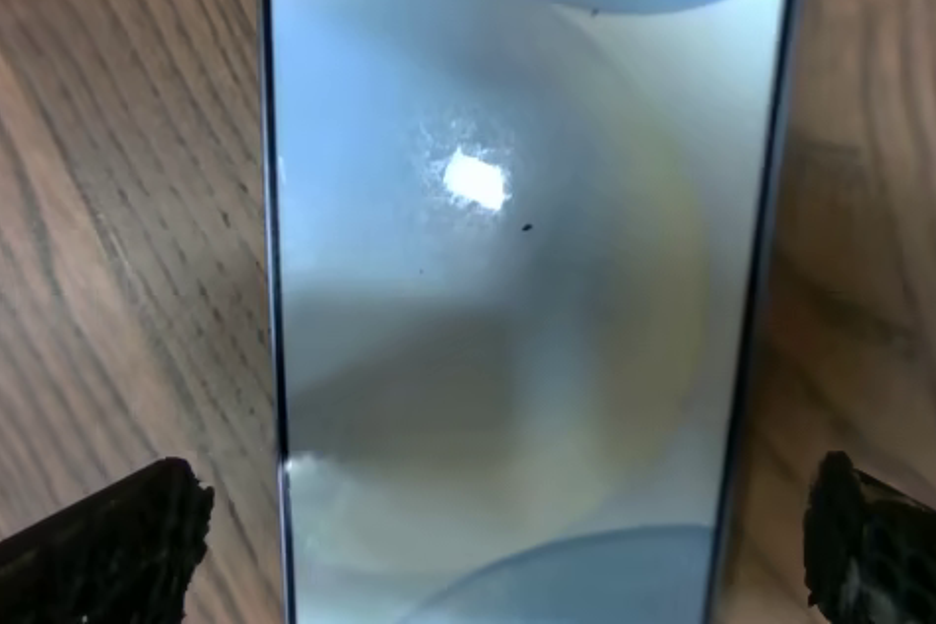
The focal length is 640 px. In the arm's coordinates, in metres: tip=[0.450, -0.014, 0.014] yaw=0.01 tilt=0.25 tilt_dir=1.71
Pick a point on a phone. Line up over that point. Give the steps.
Phone: pixel (527, 62)
Going straight down, the gripper lands at: (510, 463)
Error right in the picture ≈ 0.002 m
Error up in the picture ≈ 0.063 m
Picture right, in the arm's axes = (cos(yaw), sin(yaw)) = (cos(0.01), sin(0.01)) = (1.000, 0.010)
Picture up, in the arm's axes = (-sin(yaw), cos(yaw)) = (-0.010, 1.000)
Move = error right · picture right + error up · picture up = 0.002 · (1.000, 0.010) + 0.063 · (-0.010, 1.000) = (0.001, 0.063) m
Target = tip + move = (0.450, -0.014) + (0.001, 0.063) = (0.451, 0.049) m
Length of the move = √(0.001² + 0.063²) = 0.063 m
Lined up before the move (within 0.02 m)? 0.063 ≥ 0.02, so no
